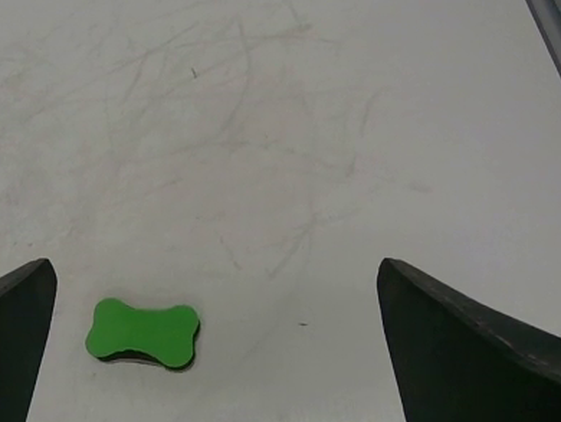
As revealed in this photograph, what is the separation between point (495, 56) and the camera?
462mm

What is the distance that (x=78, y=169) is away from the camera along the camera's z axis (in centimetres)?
43.8

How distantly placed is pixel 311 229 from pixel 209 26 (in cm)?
22.2

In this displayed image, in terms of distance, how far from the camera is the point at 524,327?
0.346ft

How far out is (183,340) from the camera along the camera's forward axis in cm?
35.5

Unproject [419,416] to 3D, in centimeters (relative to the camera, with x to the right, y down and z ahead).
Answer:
(3.0, 4.4, 12.6)

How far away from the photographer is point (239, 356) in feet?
1.202

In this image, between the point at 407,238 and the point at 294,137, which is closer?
the point at 407,238

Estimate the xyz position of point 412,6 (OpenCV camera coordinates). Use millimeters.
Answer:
(112, -174, 495)

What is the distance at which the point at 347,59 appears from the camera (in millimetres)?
470

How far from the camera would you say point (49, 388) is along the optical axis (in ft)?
1.191

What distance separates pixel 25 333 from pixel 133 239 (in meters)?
0.285

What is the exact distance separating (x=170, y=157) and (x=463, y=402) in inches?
14.14

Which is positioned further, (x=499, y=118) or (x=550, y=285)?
(x=499, y=118)

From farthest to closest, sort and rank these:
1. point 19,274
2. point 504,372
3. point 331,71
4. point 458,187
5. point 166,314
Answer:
1. point 331,71
2. point 458,187
3. point 166,314
4. point 19,274
5. point 504,372

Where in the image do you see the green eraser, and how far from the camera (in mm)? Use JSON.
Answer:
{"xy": [144, 333], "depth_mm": 358}

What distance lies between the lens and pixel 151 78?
0.477 metres

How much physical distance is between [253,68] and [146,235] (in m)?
0.169
